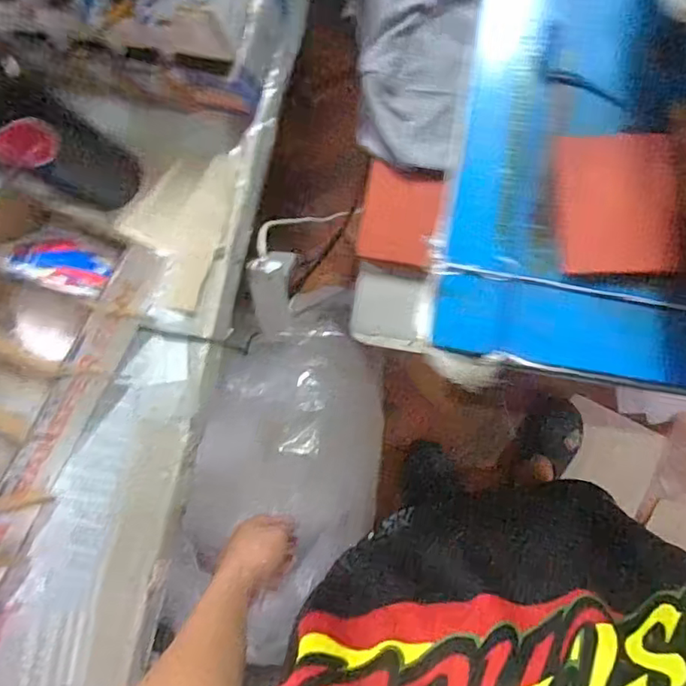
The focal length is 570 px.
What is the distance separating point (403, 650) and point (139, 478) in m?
0.438

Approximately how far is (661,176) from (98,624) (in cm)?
67.3

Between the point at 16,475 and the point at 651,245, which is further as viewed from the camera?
the point at 16,475

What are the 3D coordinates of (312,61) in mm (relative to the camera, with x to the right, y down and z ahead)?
(-46, -494, 974)

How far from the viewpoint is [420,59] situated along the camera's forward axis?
0.495 m

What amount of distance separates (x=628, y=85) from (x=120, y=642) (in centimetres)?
68.8

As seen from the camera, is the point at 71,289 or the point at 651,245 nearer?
the point at 651,245

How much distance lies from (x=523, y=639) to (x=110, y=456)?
51.4cm

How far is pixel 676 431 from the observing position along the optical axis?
1248 millimetres

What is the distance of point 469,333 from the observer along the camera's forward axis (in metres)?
0.351

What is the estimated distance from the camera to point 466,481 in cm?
131.2

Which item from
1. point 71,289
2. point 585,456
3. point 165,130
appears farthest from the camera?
point 585,456

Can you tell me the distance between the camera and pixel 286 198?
1046 mm

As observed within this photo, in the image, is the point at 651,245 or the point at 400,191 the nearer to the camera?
the point at 651,245

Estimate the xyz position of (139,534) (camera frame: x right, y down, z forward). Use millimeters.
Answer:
(-201, 194, 658)

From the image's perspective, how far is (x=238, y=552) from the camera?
2.025 ft

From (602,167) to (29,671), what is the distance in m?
0.725

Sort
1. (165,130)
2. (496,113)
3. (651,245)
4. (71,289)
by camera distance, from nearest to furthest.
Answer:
(651,245), (496,113), (71,289), (165,130)

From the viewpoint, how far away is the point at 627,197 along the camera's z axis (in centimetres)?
33.7

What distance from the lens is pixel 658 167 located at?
0.332 meters

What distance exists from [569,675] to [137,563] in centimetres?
52.1

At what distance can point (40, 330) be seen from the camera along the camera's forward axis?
0.653 meters

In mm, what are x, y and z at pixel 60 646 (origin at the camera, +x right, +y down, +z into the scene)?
(-274, 301, 666)
